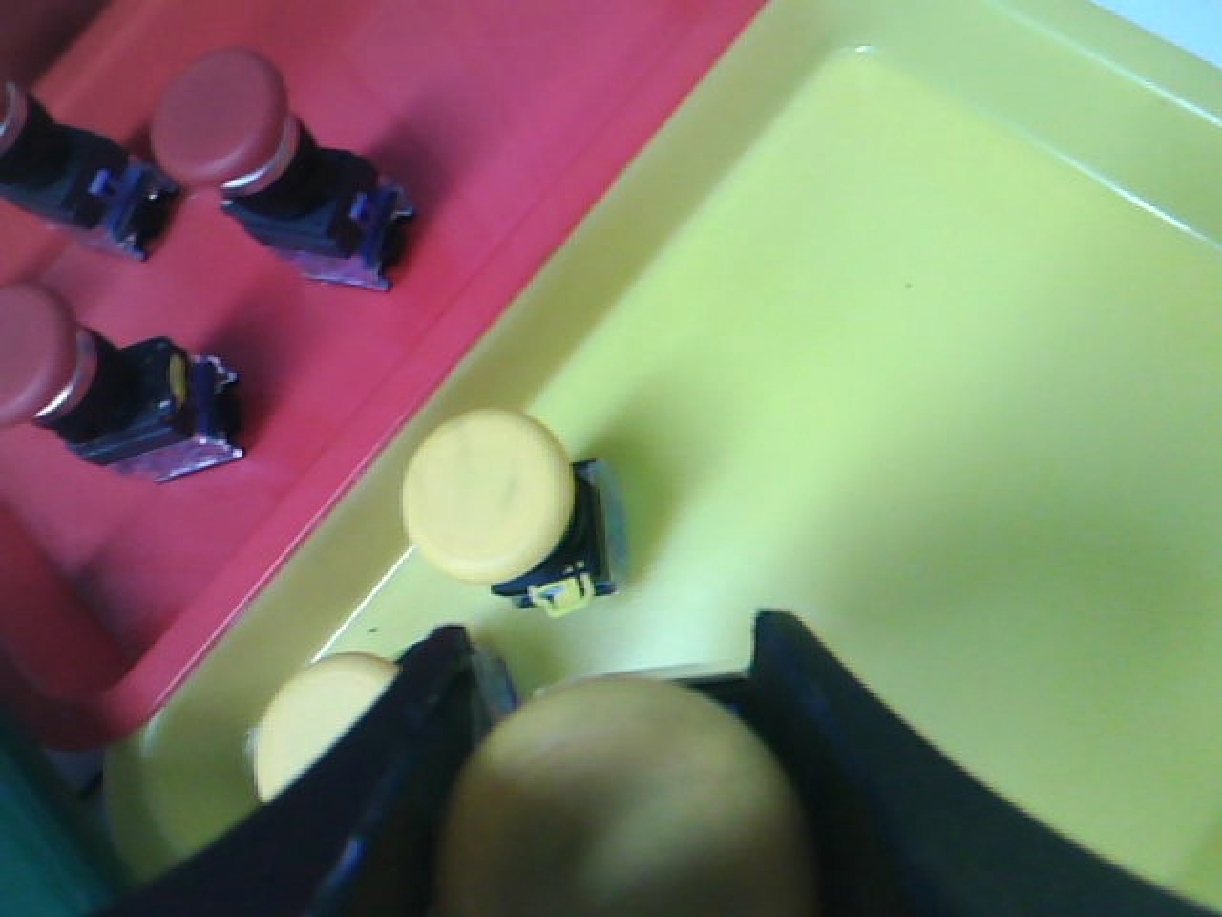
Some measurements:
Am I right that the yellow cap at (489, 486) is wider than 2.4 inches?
No
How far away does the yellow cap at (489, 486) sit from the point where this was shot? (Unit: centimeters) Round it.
It's roughly 20 centimeters from the lens.
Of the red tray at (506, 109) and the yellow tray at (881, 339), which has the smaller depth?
The yellow tray is the nearer one.
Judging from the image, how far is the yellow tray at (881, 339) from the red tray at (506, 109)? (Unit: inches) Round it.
6 inches
